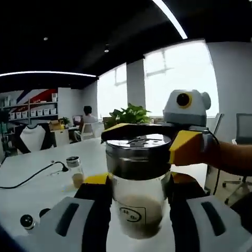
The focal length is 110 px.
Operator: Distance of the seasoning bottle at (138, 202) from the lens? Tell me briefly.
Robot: I'd say 0.070 metres.
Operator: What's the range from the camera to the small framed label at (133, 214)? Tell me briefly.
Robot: Estimated at 0.073 metres.
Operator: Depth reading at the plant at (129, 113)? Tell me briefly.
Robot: About 1.006 metres from the camera.
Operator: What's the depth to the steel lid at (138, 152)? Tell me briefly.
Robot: It's 0.067 metres away.
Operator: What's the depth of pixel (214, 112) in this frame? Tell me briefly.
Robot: Depth: 1.700 metres.
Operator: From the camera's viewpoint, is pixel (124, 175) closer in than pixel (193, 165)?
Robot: Yes
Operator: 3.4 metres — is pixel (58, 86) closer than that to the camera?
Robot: No
